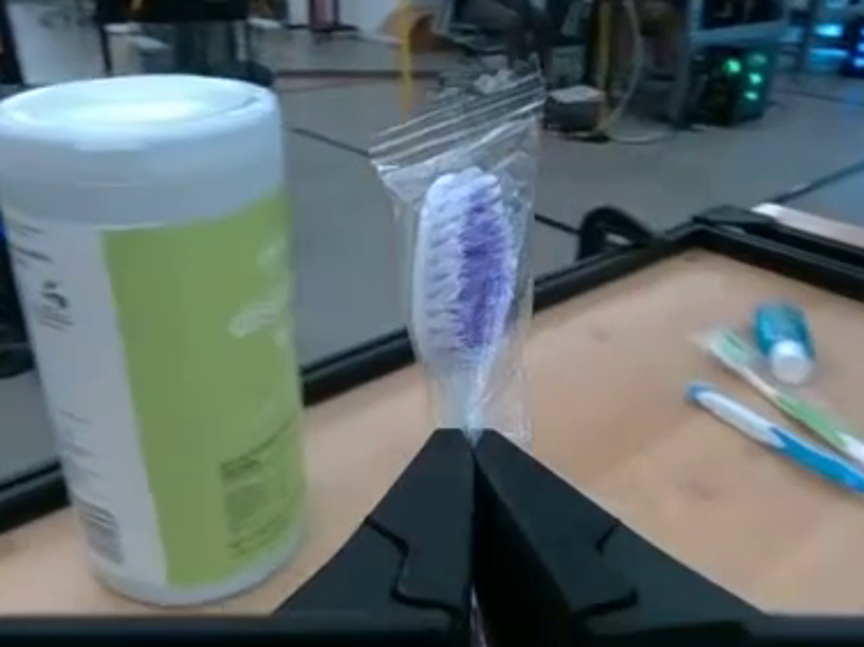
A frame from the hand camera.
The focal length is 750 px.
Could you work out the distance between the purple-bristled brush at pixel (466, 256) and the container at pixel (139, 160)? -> I'd say 171 millimeters.
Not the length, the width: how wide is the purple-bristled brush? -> Around 14 millimeters across.
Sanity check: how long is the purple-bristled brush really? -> Around 36 millimeters long.
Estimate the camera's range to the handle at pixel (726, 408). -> I'd say 457 millimeters.
